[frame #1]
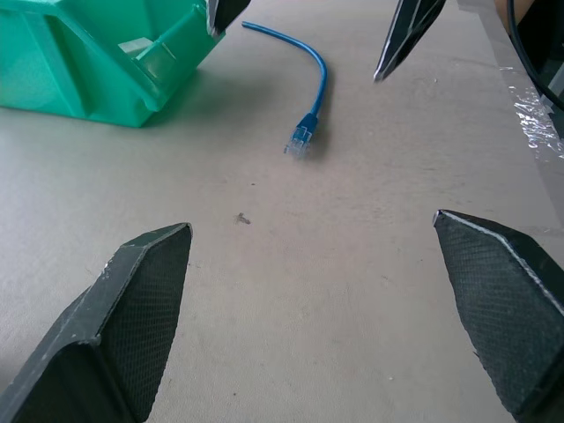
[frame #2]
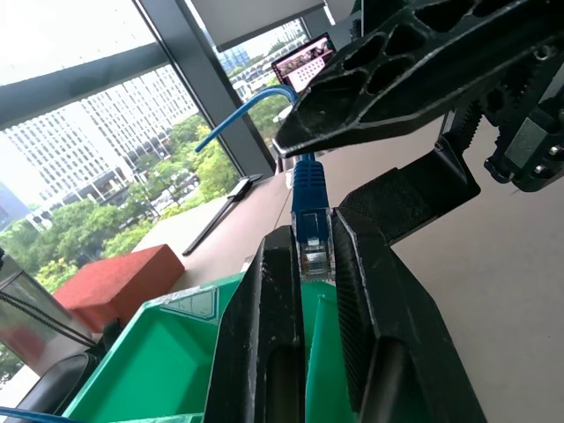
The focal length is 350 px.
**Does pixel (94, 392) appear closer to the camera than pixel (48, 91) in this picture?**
Yep.

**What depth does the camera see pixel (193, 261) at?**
That's 567 mm.

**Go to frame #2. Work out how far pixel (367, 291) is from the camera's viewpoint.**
The camera is 64 mm from pixel (367, 291).

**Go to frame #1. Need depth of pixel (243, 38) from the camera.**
Roughly 340 mm from the viewpoint.

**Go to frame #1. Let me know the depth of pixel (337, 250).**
166 mm or so.

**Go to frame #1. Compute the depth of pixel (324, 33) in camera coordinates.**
The camera is 346 mm from pixel (324, 33).

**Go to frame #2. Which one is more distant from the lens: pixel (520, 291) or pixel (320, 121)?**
Farther: pixel (520, 291)

